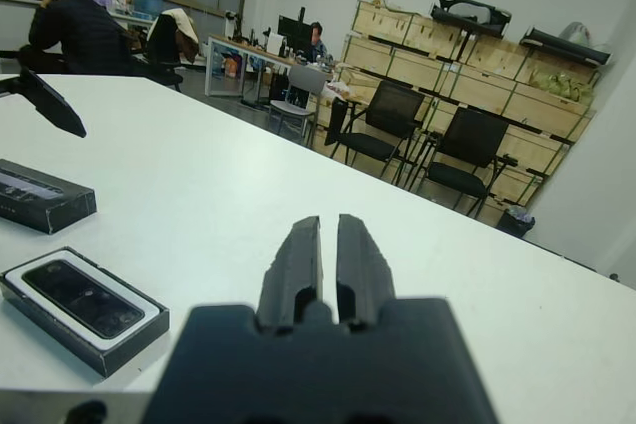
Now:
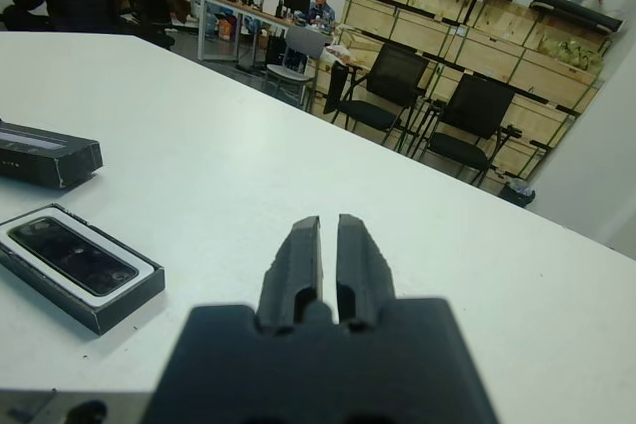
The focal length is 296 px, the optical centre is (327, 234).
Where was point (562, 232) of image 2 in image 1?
[560, 263]
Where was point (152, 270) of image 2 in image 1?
[158, 312]
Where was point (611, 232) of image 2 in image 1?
[612, 260]
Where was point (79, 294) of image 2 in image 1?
[88, 337]
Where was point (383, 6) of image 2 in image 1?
[380, 46]
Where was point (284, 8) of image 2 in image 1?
[287, 48]
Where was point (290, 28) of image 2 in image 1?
[292, 66]
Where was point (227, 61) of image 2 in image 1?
[233, 96]
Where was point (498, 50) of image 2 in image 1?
[490, 84]
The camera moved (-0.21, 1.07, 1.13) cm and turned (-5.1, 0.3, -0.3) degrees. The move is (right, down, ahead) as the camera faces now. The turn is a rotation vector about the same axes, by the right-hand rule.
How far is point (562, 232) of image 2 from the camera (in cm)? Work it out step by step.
Same point in image 1: (560, 263)
Lens distortion: small
With the camera's turn undone = (560, 263) rotated by (5.1, -0.3, 0.3) degrees = (556, 238)
Parallax in x = 556 − 562 = -6 px, too small to triangulate
Estimated depth ≈ 55.2 cm
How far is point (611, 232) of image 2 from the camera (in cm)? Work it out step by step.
Same point in image 1: (612, 260)
Lens distortion: small
With the camera's turn undone = (612, 260) rotated by (5.1, -0.3, 0.3) degrees = (608, 235)
Parallax in x = 608 − 611 = -3 px, too small to triangulate
Estimated depth ≈ 252.0 cm
